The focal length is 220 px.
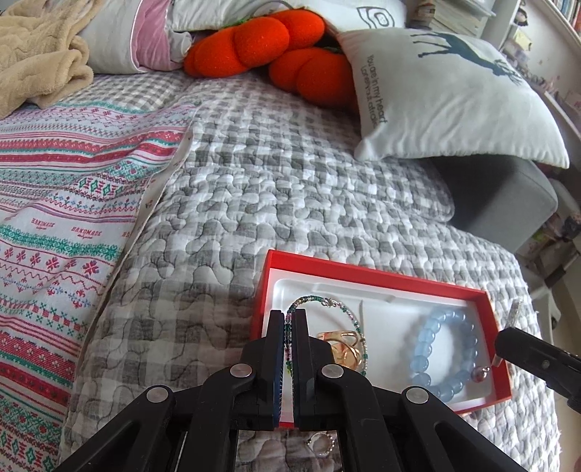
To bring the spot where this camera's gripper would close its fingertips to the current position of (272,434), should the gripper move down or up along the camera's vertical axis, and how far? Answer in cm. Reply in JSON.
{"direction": "down", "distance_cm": 8.0}

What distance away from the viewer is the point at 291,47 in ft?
1.594

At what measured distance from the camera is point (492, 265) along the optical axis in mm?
295

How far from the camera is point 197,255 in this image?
0.663 feet

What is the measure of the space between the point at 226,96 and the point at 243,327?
0.445 meters

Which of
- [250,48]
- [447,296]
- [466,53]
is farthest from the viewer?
[250,48]

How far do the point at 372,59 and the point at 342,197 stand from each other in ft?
0.923

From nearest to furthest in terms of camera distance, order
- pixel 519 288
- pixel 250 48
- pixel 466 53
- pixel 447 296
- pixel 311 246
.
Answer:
1. pixel 447 296
2. pixel 311 246
3. pixel 519 288
4. pixel 466 53
5. pixel 250 48

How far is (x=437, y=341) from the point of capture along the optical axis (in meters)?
0.161

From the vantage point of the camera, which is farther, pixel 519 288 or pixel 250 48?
pixel 250 48

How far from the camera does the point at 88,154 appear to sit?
0.982 feet

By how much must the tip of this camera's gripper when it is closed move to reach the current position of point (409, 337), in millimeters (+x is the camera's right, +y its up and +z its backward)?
(79, -27, -28)

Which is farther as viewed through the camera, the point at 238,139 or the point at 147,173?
the point at 238,139

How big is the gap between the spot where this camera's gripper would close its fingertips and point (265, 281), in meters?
0.022

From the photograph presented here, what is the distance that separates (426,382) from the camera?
0.133 meters

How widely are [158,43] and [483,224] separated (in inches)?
31.16

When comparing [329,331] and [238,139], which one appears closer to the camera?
[329,331]

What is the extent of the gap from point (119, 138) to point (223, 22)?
0.449 m

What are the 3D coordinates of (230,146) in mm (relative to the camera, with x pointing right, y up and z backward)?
(-82, 131, -335)

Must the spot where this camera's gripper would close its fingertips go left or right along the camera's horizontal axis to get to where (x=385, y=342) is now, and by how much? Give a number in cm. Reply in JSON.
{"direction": "right", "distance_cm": 6.0}

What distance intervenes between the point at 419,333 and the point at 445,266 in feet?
0.471

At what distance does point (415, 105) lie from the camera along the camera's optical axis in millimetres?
321

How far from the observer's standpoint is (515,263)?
32.9 cm

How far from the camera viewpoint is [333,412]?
64 millimetres

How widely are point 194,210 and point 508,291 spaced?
395mm

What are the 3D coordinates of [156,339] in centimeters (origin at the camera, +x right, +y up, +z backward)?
(-8.9, -6.3, -15.3)

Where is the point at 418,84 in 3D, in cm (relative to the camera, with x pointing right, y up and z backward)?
(19.1, 24.0, -31.7)
